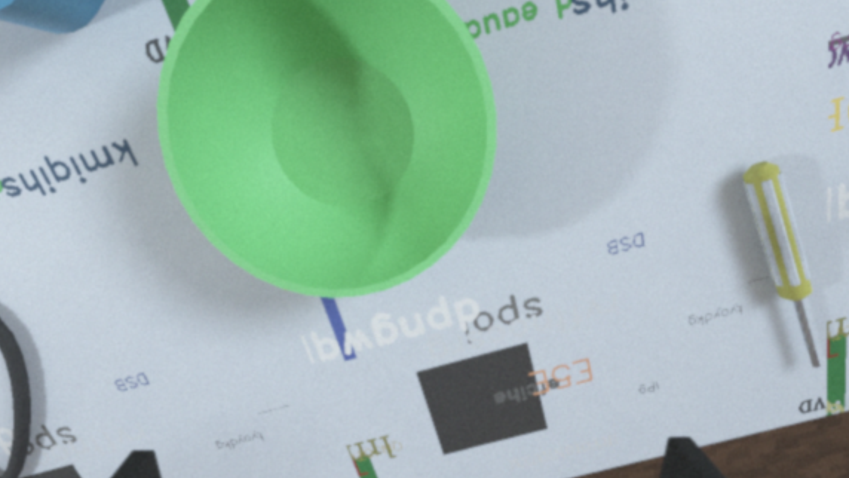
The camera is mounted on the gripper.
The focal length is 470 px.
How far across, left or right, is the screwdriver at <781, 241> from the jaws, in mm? Estimate: 149 millimetres to the right.
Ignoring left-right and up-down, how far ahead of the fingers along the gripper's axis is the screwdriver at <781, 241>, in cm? Something like 10.0 centimetres.
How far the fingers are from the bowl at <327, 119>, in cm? Around 13.1 centimetres, I'd say.
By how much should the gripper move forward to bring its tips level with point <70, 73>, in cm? About 11.2 centimetres.
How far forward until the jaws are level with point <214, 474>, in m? 0.108 metres more.
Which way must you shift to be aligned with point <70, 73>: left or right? Left, I think.
